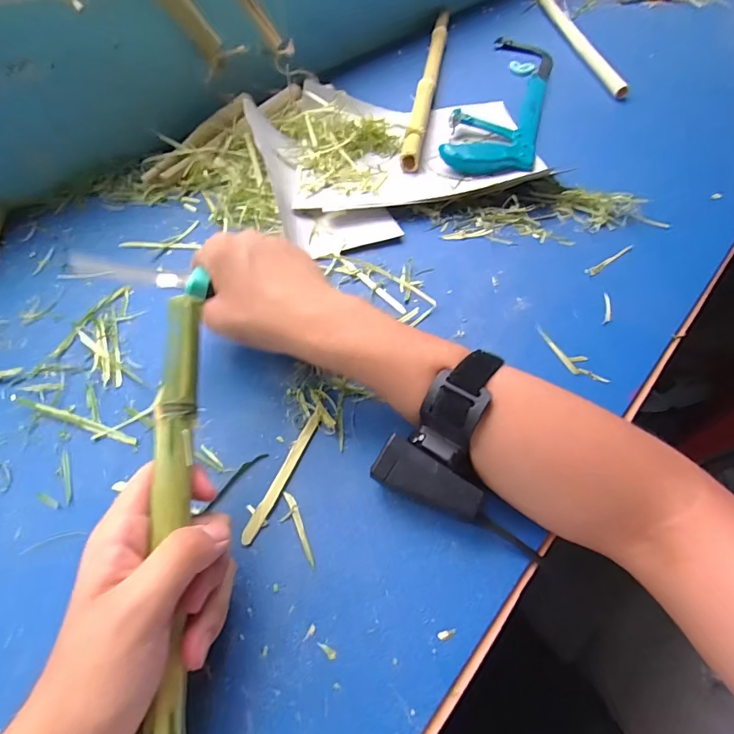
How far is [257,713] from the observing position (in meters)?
0.235

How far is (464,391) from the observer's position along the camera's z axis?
0.267 meters

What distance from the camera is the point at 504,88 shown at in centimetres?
64.4

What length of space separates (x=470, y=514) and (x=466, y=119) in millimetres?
503

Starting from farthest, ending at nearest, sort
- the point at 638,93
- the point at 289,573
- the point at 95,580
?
the point at 638,93, the point at 289,573, the point at 95,580

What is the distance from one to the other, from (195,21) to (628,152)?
0.559m

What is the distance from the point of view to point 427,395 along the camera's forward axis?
10.85 inches

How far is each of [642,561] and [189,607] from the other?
245 mm

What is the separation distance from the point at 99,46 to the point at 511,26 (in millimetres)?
663

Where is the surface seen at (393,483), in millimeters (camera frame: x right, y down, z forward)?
(17, 74, 282)

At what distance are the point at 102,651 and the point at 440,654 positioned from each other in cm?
17.1

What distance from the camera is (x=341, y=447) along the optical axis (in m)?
0.323

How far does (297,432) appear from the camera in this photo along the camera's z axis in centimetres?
33.0

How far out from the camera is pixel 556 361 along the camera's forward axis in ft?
1.209

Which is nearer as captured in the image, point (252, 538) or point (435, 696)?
point (435, 696)

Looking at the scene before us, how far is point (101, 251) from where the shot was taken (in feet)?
1.467

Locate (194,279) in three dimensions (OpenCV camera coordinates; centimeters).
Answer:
(-12.3, -6.2, 31.7)

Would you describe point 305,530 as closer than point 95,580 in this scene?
No

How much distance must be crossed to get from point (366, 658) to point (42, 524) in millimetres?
225

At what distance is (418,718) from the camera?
0.766ft

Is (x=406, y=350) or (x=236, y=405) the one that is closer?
(x=406, y=350)

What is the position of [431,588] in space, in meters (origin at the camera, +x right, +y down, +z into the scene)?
(0.039, 0.135, 0.270)

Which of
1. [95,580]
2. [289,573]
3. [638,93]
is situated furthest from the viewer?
[638,93]
